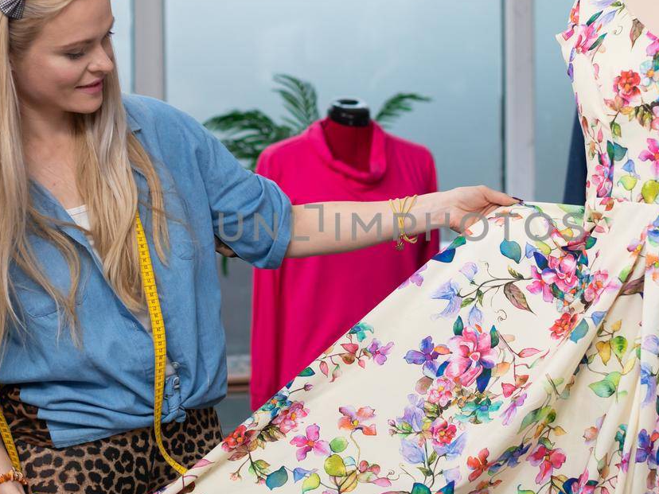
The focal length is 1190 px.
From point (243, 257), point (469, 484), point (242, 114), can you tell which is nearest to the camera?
point (469, 484)

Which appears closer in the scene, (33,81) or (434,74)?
(33,81)

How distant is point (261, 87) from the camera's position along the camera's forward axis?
14.0 feet

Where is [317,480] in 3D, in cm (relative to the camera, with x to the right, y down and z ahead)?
(-2, 36, 183)

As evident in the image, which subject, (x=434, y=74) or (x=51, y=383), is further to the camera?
(x=434, y=74)

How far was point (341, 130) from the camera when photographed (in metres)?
3.13

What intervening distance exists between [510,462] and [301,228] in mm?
563

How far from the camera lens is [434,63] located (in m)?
4.39

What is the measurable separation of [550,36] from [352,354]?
281cm

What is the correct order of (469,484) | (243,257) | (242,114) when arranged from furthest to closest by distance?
(242,114)
(243,257)
(469,484)

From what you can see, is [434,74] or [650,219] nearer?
[650,219]

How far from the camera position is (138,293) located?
182 cm

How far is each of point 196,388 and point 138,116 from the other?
45 cm

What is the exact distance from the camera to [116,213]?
5.91 feet

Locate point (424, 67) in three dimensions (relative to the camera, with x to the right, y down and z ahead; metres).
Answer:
(0.35, -0.67, 4.38)

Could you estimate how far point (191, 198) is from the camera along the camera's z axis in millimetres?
1940

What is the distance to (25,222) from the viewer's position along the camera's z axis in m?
1.77

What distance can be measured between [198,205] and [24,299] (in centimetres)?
32

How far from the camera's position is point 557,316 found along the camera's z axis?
1913mm

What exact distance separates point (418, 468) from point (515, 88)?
2.80 m

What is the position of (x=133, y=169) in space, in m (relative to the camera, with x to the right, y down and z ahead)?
(-0.31, -0.12, 1.88)

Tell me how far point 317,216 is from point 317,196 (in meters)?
1.03

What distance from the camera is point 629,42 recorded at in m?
1.94
